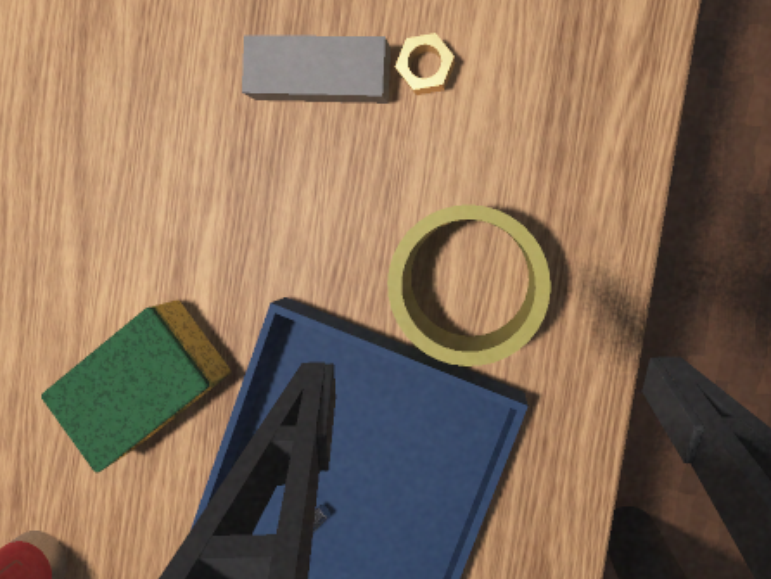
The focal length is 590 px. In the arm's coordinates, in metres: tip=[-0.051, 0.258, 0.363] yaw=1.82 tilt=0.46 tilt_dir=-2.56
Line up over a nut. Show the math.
Nut: pixel (420, 47)
Where the gripper would land: (483, 271)
Offset right in the image: about -0.038 m
Offset up in the image: about 0.142 m
Image right, in the arm's axes = (cos(yaw), sin(yaw)) = (cos(1.82), sin(1.82)) = (-0.247, 0.969)
Image up, in the arm's axes = (-sin(yaw), cos(yaw)) = (-0.969, -0.247)
Move = offset right * image right + offset up * image up = -0.038 * (-0.247, 0.969) + 0.142 * (-0.969, -0.247) = (-0.128, -0.072) m
New position = tip + move = (-0.051, 0.258) + (-0.128, -0.072) = (-0.179, 0.186) m
Length of the move = sqrt((-0.128)^2 + (-0.072)^2) = 0.147 m
Lined up before moving (within 0.02 m)? 0.147 >= 0.02, so no
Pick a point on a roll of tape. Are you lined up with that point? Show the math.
Roll of tape: pixel (450, 341)
Where the gripper would land: (483, 271)
Offset right in the image: about -0.021 m
Offset up in the image: about -0.040 m
Image right, in the arm's axes = (cos(yaw), sin(yaw)) = (cos(1.82), sin(1.82)) = (-0.247, 0.969)
Image up, in the arm's axes = (-sin(yaw), cos(yaw)) = (-0.969, -0.247)
Move = offset right * image right + offset up * image up = -0.021 * (-0.247, 0.969) + (-0.040) * (-0.969, -0.247) = (0.044, -0.010) m
New position = tip + move = (-0.051, 0.258) + (0.044, -0.010) = (-0.007, 0.248) m
Length of the move = sqrt(0.044^2 + (-0.010)^2) = 0.045 m
Lined up (within 0.02 m)? 0.045 >= 0.02, so no
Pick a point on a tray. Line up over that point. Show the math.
Tray: pixel (375, 484)
Where the gripper would land: (483, 271)
Offset right in the image: about -0.072 m
Offset up in the image: about -0.143 m
Image right, in the arm's axes = (cos(yaw), sin(yaw)) = (cos(1.82), sin(1.82)) = (-0.247, 0.969)
Image up, in the arm's axes = (-sin(yaw), cos(yaw)) = (-0.969, -0.247)
Move = offset right * image right + offset up * image up = -0.072 * (-0.247, 0.969) + (-0.143) * (-0.969, -0.247) = (0.156, -0.034) m
New position = tip + move = (-0.051, 0.258) + (0.156, -0.034) = (0.105, 0.224) m
Length of the move = sqrt(0.156^2 + (-0.034)^2) = 0.160 m
Lined up before moving (within 0.02 m)? 0.160 >= 0.02, so no
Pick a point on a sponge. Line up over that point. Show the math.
Sponge: pixel (135, 384)
Where the gripper would land: (483, 271)
Offset right in the image: about -0.221 m
Offset up in the image: about -0.069 m
Image right, in the arm's axes = (cos(yaw), sin(yaw)) = (cos(1.82), sin(1.82)) = (-0.247, 0.969)
Image up, in the arm's axes = (-sin(yaw), cos(yaw)) = (-0.969, -0.247)
Move = offset right * image right + offset up * image up = -0.221 * (-0.247, 0.969) + (-0.069) * (-0.969, -0.247) = (0.121, -0.197) m
New position = tip + move = (-0.051, 0.258) + (0.121, -0.197) = (0.070, 0.061) m
Length of the move = sqrt(0.121^2 + (-0.197)^2) = 0.231 m
Lined up before moving (within 0.02 m)? 0.231 >= 0.02, so no
